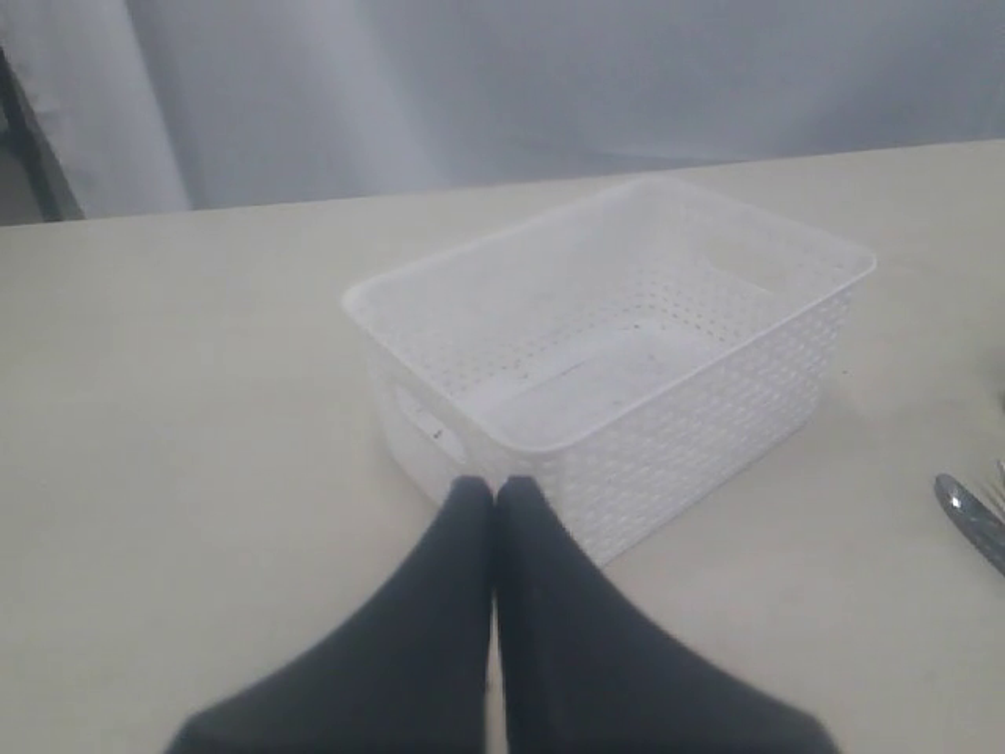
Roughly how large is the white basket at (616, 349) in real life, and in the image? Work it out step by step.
True span ≈ 21.5 cm
Edge pixels: (394, 456), (861, 279)
Span in the image = √((861 - 394)² + (456 - 279)²) = 499 px
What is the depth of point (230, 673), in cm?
29.0
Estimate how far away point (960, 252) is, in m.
0.55
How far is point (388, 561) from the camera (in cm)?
33.2
